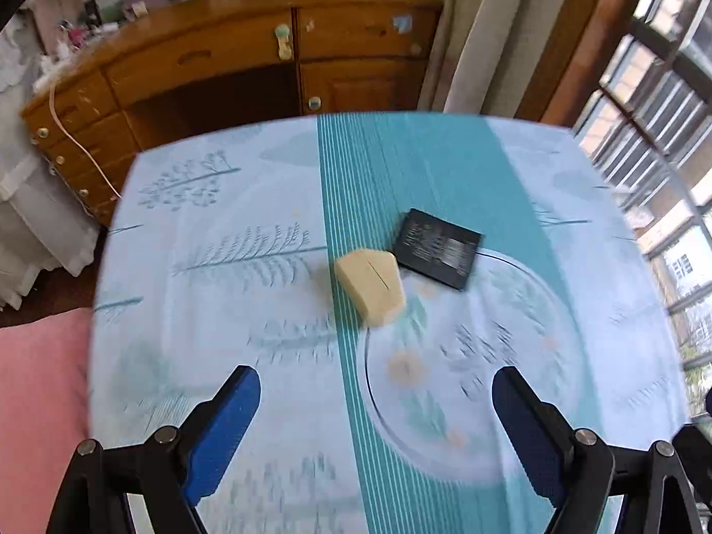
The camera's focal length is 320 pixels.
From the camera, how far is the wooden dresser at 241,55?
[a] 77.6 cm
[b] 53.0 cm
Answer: [b]
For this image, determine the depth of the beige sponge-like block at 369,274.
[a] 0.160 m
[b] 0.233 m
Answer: [b]
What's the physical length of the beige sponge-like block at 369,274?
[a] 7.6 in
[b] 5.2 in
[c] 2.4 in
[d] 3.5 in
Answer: [c]
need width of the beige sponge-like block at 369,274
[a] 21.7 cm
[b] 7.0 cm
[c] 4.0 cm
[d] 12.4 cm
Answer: [c]
